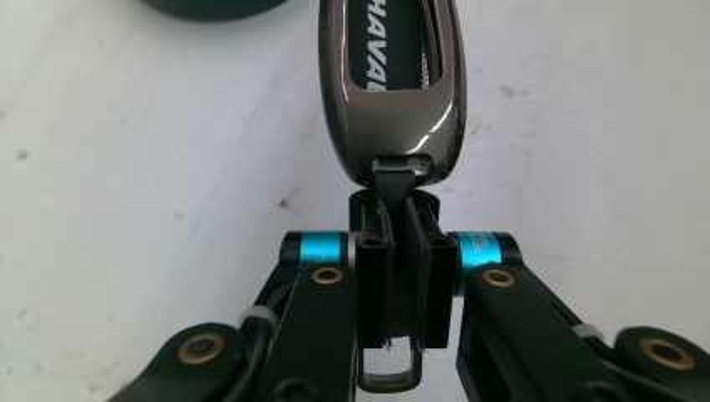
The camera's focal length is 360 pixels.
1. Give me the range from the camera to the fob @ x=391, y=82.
roughly 8.8 centimeters
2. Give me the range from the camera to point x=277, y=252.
roughly 18.9 centimeters
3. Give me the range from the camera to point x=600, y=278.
roughly 18.2 centimeters
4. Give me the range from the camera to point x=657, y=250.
roughly 18.6 centimeters
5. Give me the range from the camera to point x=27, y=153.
roughly 20.7 centimeters
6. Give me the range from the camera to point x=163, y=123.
roughly 21.1 centimeters
